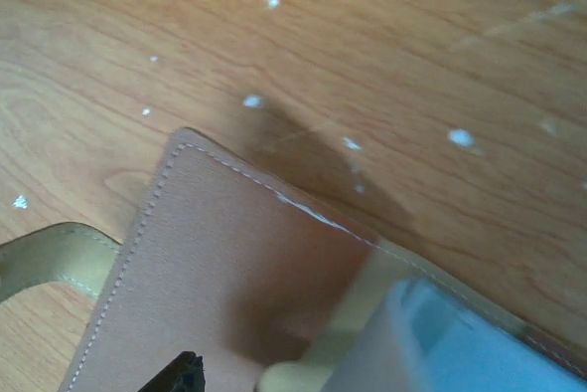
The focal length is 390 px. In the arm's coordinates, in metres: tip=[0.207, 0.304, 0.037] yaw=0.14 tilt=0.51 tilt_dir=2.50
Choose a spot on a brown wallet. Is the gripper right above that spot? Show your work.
Brown wallet: at (234, 268)
Going straight down, the gripper lands at: (297, 343)
Gap right in the image ≈ -0.018 m
Gap up in the image ≈ 0.021 m
Image right, in the arm's axes = (cos(yaw), sin(yaw)) = (cos(0.14), sin(0.14)) = (0.990, 0.140)
Image up, in the arm's axes = (-sin(yaw), cos(yaw)) = (-0.140, 0.990)
Move = gap right × image right + gap up × image up = -0.018 × (0.990, 0.140) + 0.021 × (-0.140, 0.990) = (-0.021, 0.018) m
New position = tip + move = (0.207, 0.304) + (-0.021, 0.018) = (0.186, 0.322) m
Length of the move = √((-0.021)² + 0.018²) = 0.028 m
Lined up (within 0.02 m)? 0.028 ≥ 0.02, so no
